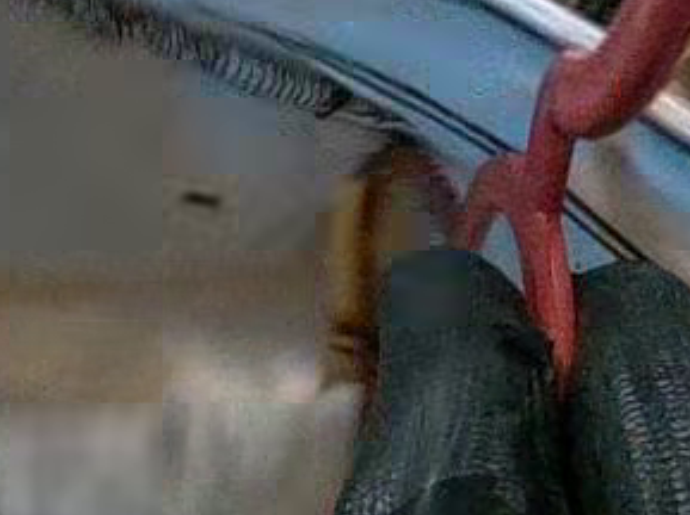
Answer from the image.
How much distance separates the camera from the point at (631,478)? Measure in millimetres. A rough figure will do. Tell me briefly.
Around 62 mm.
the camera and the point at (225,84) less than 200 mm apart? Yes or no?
Yes
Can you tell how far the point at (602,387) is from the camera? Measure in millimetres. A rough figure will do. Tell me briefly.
The depth is 69 mm.
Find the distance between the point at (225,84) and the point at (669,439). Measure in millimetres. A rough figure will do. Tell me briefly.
approx 101 mm
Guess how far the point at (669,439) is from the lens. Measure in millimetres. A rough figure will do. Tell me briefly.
Depth: 63 mm.
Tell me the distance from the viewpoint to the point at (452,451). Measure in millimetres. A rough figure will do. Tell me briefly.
Depth: 63 mm.
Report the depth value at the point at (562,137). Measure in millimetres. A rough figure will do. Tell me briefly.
Maybe 80 mm.
